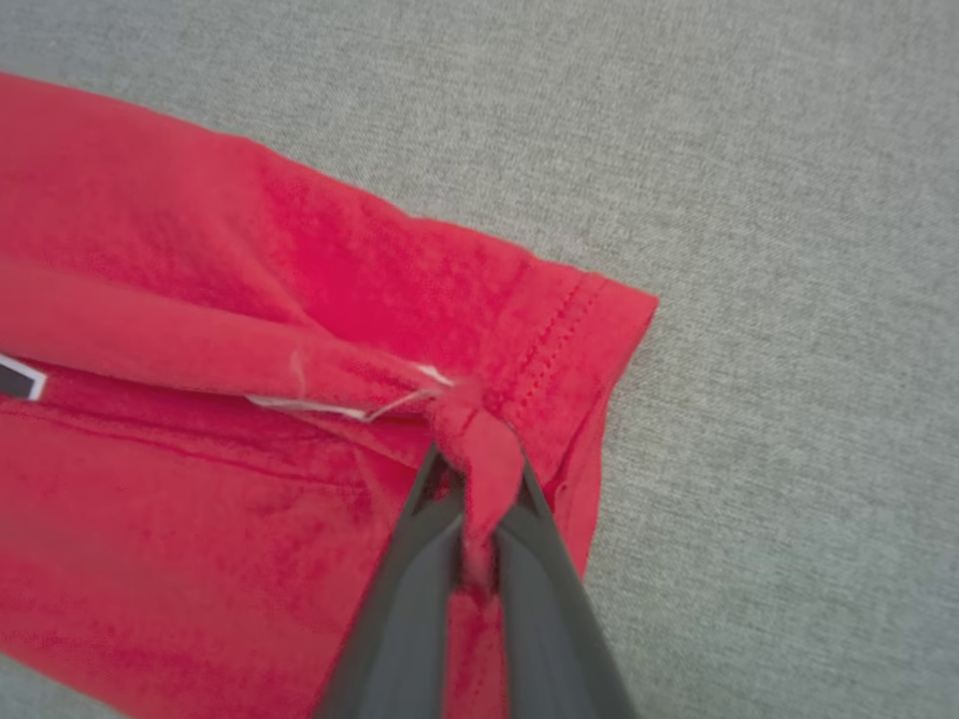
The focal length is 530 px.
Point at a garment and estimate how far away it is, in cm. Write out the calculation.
Position in the image: (190, 342)
Edge pixels: (32, 665), (236, 138)
Apparent size = sqrt((236 - 32)^2 + (665 - 138)^2) = 565 px
Physical size ≈ 14.7 cm
Distance from the camera = focal length * physical size / apparent size = 530 * 14.7 / 565 = 13.8 cm
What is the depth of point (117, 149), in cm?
14.2
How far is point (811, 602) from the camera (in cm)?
11.5
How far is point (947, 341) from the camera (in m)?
0.125
